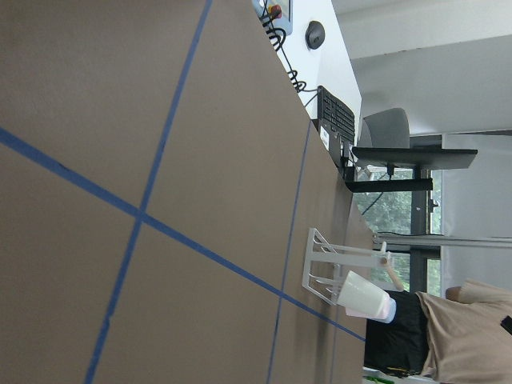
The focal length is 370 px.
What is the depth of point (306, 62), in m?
1.130
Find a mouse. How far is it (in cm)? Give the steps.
Pixel: (315, 32)
Endpoints: (314, 21), (314, 49)
Size in pixels = 49 − 21 = 28 px
Physical size ≈ 8.6 cm
Distance from the camera = focal length × physical size / size in pixels = 370 × 8.6 / 28 = 113.6 cm
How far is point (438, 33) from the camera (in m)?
2.152
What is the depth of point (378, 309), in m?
0.742
